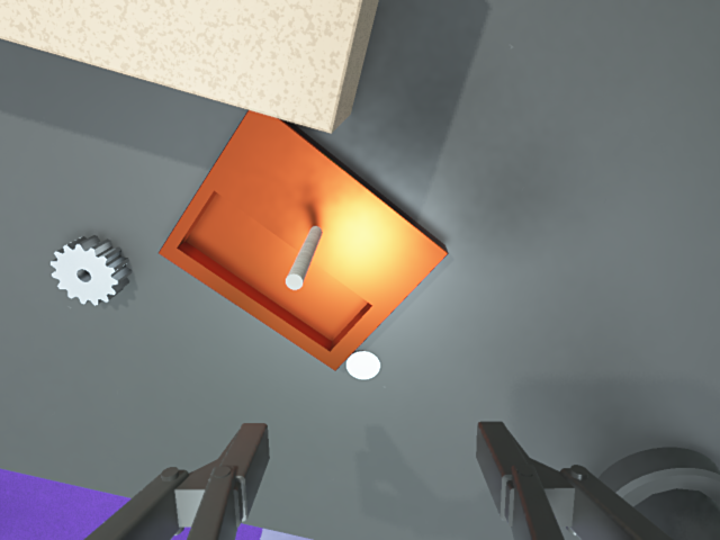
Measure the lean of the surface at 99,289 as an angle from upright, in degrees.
90
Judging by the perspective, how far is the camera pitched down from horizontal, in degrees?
66
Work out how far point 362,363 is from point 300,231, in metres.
0.099
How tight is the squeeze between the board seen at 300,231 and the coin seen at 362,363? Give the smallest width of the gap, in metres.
0.004
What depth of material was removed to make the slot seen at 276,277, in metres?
0.011
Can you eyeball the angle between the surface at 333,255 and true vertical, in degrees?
90
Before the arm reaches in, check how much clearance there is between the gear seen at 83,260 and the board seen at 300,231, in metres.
0.027
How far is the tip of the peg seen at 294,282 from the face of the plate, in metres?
0.061
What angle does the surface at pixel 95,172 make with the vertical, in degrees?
90
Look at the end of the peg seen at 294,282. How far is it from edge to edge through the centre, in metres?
0.007
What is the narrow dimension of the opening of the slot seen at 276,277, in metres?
0.041
